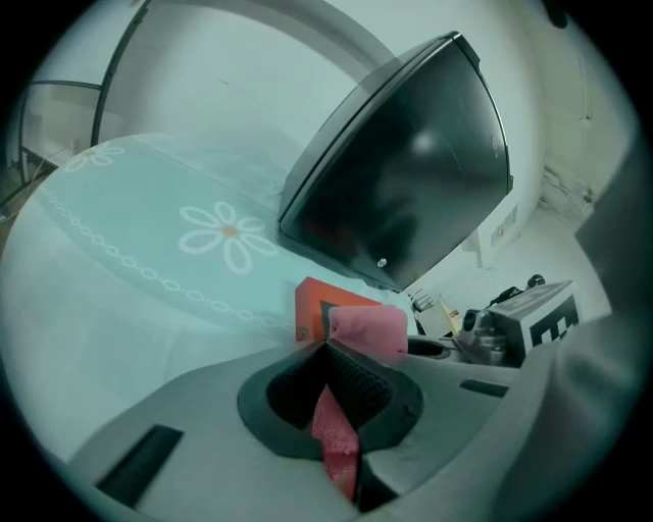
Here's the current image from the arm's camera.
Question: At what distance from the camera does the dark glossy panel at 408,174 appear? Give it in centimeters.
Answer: Approximately 19.8 centimeters.

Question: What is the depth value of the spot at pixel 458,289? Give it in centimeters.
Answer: It's roughly 208.3 centimeters from the lens.

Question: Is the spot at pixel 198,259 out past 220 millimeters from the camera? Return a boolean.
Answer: False

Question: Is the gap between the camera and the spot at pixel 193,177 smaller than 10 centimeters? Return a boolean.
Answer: False

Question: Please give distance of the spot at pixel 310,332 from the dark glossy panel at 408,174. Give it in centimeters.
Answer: That's roughly 25.1 centimeters.

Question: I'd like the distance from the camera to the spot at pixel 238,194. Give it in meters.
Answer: Somewhere near 0.287 meters.

